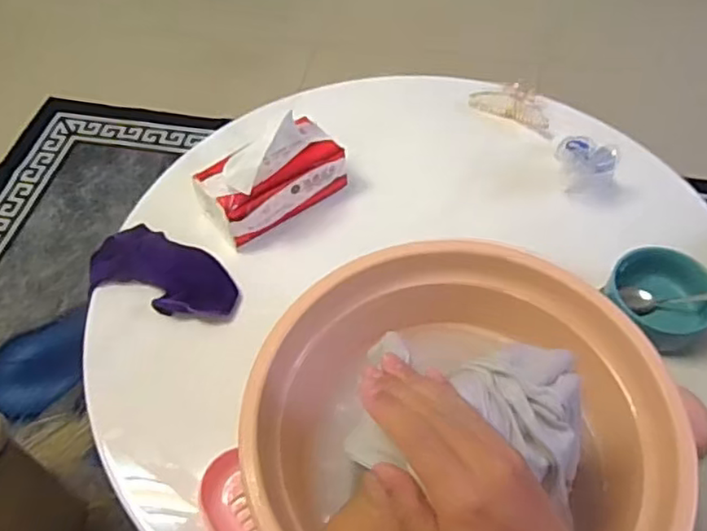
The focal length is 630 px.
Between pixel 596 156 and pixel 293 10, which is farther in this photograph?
pixel 293 10

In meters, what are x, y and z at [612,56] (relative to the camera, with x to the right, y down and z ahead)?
(0.762, -0.615, 1.859)

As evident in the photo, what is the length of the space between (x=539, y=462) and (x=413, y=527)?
0.422 ft

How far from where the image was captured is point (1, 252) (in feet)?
4.35

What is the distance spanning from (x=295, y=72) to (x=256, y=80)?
10.6 centimetres

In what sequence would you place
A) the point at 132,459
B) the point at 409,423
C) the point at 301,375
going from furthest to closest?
the point at 132,459, the point at 301,375, the point at 409,423

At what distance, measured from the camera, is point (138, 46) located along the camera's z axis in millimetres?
1977

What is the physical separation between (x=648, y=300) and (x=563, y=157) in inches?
9.09

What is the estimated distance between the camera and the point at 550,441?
44.1cm

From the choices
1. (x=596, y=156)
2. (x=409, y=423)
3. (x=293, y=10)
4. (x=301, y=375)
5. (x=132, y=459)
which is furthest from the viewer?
(x=293, y=10)

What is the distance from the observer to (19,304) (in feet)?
4.09

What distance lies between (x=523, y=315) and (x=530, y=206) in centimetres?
14.9

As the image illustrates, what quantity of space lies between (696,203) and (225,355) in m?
0.62

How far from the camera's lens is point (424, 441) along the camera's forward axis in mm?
354

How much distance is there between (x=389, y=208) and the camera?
0.86 meters

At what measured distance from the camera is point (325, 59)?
178.8cm

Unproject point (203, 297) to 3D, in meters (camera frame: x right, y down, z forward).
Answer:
(-0.172, 0.037, 0.723)

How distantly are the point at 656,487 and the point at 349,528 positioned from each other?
0.943ft

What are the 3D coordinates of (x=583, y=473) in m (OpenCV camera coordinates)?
(0.221, 0.200, 0.607)

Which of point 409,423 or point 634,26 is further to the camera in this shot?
point 634,26

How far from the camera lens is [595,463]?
614mm

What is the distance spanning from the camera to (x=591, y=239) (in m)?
0.83

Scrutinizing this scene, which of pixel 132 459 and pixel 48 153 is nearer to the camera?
pixel 132 459
